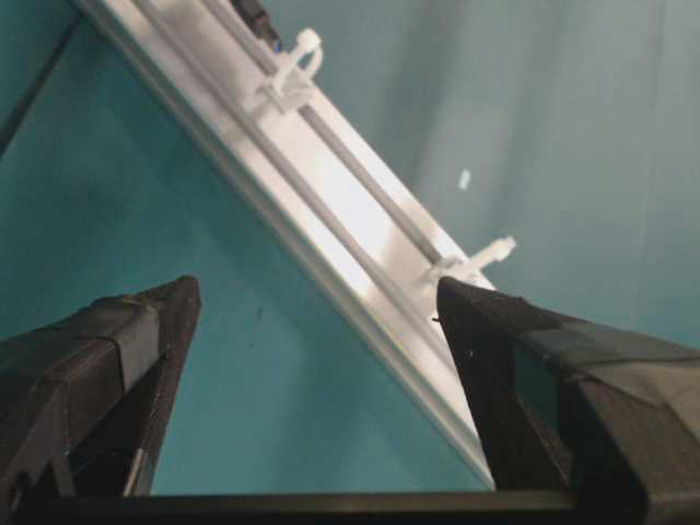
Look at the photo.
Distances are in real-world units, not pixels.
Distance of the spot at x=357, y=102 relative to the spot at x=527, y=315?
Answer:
0.274 m
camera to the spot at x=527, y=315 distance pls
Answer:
0.124 m
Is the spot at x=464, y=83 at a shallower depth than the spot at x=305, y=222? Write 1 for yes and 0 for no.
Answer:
0
